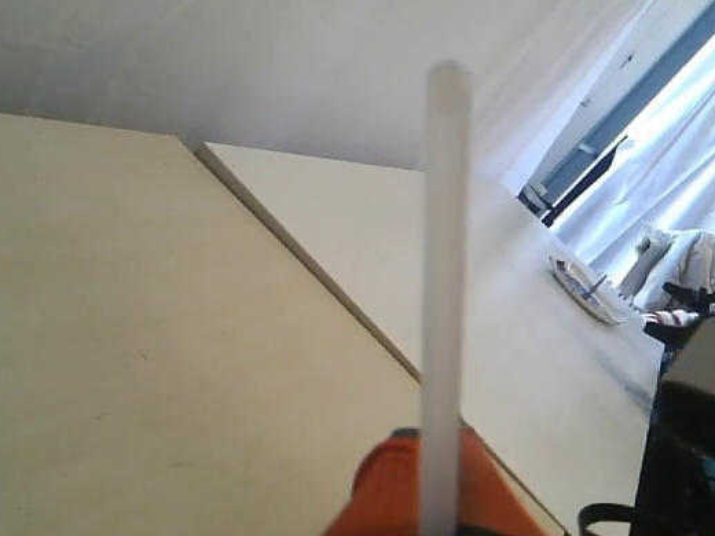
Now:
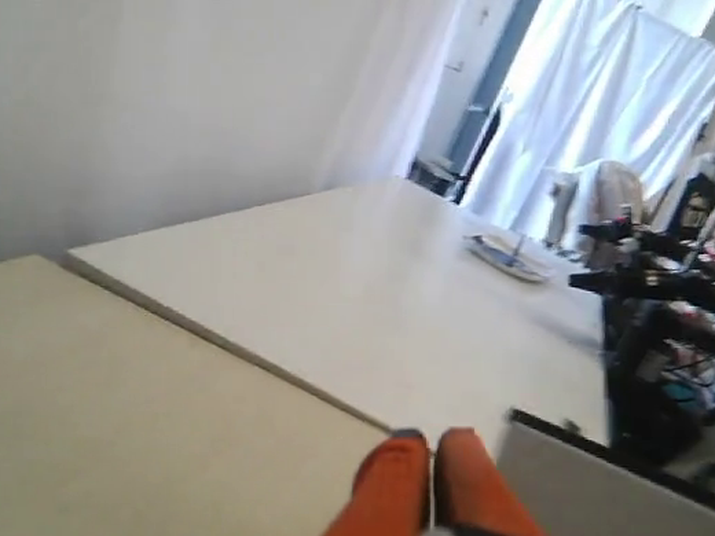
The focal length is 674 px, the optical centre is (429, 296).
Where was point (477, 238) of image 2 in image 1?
[561, 263]
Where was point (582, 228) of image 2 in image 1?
[665, 286]
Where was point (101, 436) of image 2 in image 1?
[194, 306]
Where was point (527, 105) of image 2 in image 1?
[642, 157]
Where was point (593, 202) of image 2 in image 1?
[678, 269]
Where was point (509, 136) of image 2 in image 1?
[613, 182]
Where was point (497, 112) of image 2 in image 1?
[608, 156]
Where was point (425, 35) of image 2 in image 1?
[573, 54]
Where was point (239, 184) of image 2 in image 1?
[360, 138]
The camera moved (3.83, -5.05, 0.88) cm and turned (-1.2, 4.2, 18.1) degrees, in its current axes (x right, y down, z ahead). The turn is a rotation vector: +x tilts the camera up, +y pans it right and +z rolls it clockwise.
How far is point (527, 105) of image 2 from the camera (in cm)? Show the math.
In image 1: (642, 157)
Lens distortion: small
Corrected for the turn = (642, 157) rotated by (1.2, -4.2, -18.1) degrees = (536, 94)
Disparity in y = 94 - 105 = -11 px
Pixels from centre = 94 - 296 = -202 px
Depth = (focal length * move down - pixels from centre * move ahead) / disparity = (674 * (-5.05) - (-202) * 0.88) / (-11) = (-3403.7 - (-177.76)) / (-11) = -3225.94 / (-11) = 293.3 cm
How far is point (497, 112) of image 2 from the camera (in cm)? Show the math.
In image 1: (608, 156)
Lens distortion: small
Corrected for the turn = (608, 156) rotated by (1.2, -4.2, -18.1) degrees = (504, 103)
Disparity in y = 103 - 112 = -9 px, too small to triangulate
Depth by eye ~ 308.1 cm
